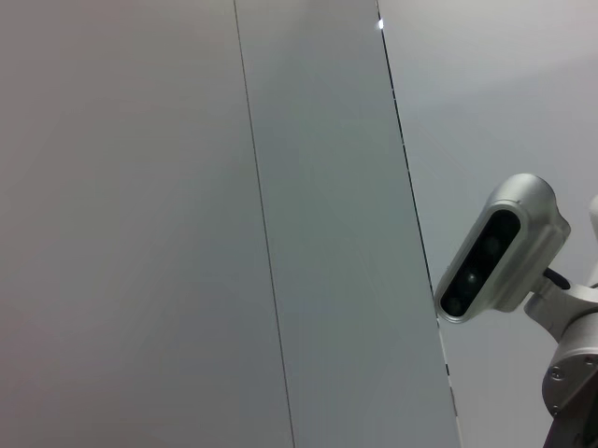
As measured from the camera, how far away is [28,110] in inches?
16.96

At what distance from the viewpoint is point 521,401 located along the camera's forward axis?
82.0 cm

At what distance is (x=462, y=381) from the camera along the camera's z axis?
2.852 ft

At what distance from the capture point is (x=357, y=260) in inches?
29.46

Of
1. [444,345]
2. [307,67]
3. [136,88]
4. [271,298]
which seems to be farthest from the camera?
[444,345]

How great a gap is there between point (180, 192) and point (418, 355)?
45.6 centimetres

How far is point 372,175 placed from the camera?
83.6cm

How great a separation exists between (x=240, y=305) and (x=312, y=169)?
0.231m

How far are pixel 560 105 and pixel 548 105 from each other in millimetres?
16

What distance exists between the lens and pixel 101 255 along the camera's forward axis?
449 mm

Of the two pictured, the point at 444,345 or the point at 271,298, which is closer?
the point at 271,298

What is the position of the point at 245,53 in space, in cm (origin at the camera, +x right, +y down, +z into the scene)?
(-5.5, -20.1, 66.3)

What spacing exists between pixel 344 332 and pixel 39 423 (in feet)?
1.244

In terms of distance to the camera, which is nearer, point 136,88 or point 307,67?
point 136,88

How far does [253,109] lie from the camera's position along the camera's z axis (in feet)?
2.127

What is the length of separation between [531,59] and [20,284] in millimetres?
744

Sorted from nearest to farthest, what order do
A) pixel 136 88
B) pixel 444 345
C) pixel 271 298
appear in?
1. pixel 136 88
2. pixel 271 298
3. pixel 444 345

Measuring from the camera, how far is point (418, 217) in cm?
92.2

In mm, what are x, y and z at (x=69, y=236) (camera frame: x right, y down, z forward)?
(-168, 8, 432)

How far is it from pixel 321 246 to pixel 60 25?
14.49 inches

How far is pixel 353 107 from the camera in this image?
83.8 centimetres

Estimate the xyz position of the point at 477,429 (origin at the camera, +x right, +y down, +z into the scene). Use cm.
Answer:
(27.2, 30.0, 84.6)

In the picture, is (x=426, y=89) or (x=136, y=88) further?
(x=426, y=89)
